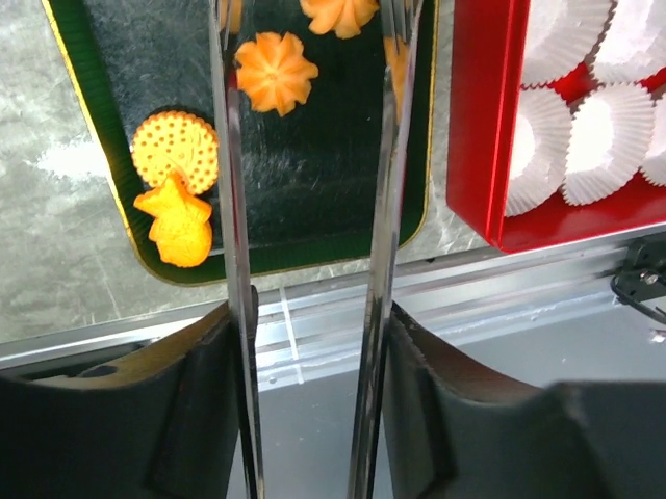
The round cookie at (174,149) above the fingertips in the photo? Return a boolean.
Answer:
True
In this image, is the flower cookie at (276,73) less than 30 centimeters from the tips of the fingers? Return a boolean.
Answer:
True
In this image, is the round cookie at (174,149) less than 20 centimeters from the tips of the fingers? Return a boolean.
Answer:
True
